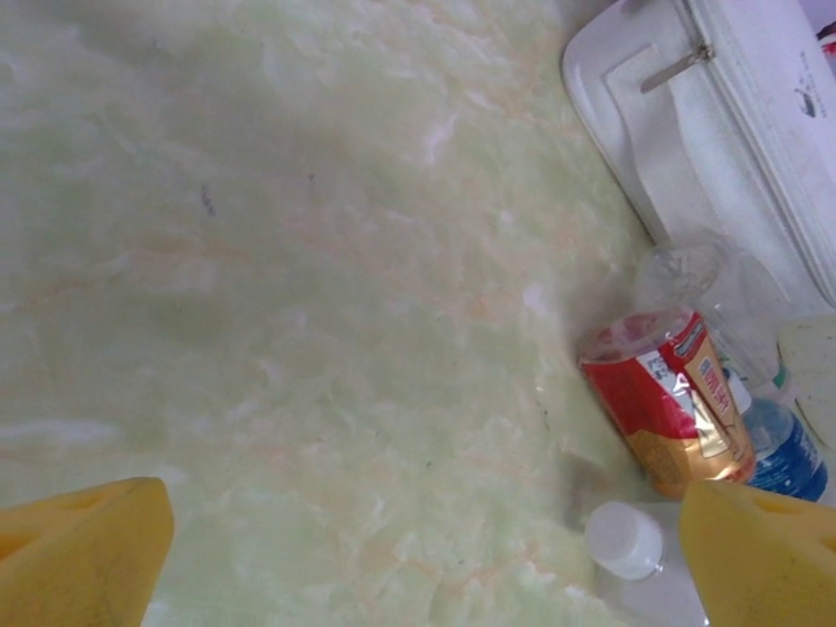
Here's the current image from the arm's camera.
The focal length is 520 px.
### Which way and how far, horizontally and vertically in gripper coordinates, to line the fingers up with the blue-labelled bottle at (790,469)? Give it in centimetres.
right: 21.1 centimetres / down: 14.9 centimetres

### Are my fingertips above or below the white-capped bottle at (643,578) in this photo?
above

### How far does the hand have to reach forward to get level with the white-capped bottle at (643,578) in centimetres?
7.5 centimetres

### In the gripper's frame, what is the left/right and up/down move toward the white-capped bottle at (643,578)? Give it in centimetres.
right: 9.9 centimetres / down: 14.2 centimetres

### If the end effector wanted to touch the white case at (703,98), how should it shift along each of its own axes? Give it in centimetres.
right: 15.8 centimetres / up: 3.8 centimetres / forward: 25.0 centimetres

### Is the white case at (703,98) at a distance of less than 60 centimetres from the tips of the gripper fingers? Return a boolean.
true

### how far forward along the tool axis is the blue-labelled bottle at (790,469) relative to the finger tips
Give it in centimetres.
14.7 centimetres

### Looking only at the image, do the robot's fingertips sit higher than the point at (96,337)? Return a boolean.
false

